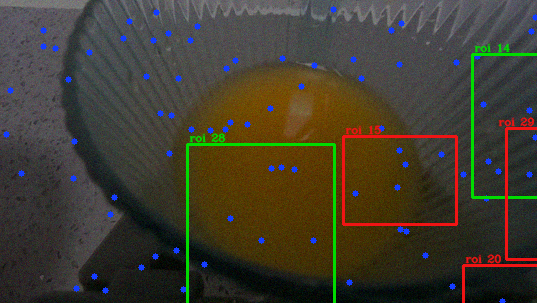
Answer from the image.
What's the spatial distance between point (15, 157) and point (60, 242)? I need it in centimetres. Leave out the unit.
6.6

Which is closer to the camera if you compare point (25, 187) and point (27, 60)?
point (25, 187)

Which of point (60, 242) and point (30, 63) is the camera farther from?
point (30, 63)

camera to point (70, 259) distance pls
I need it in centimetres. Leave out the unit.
12.9

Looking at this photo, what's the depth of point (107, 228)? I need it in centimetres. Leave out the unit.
13.6

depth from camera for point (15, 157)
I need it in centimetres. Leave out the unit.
15.7

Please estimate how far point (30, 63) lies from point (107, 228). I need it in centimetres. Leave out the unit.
15.1

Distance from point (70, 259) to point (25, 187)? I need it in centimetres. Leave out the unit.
5.4

